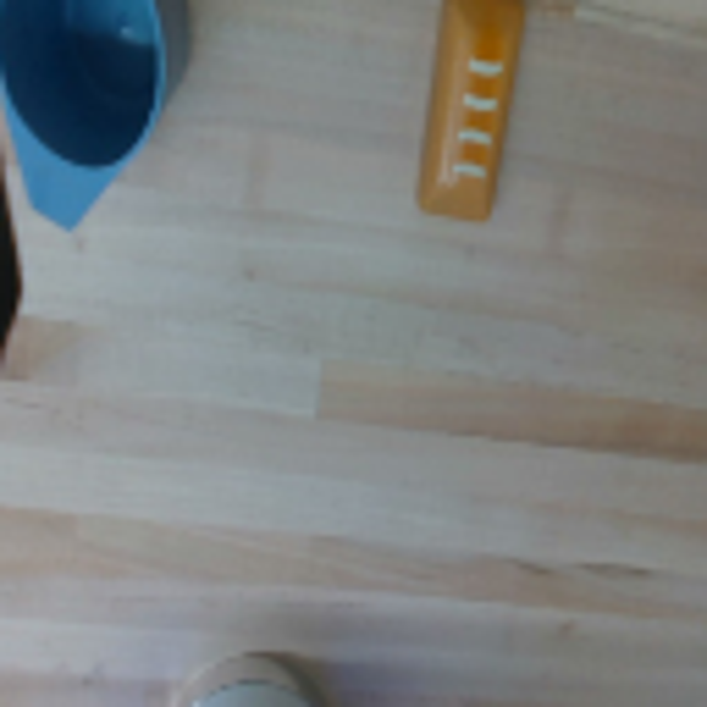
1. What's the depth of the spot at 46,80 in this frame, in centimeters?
35
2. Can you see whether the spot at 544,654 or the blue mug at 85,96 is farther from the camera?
spot at 544,654
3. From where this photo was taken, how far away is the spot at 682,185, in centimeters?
47
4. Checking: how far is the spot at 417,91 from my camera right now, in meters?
0.43
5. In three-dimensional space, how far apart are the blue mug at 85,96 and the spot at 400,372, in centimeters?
24
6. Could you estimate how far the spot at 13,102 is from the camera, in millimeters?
310
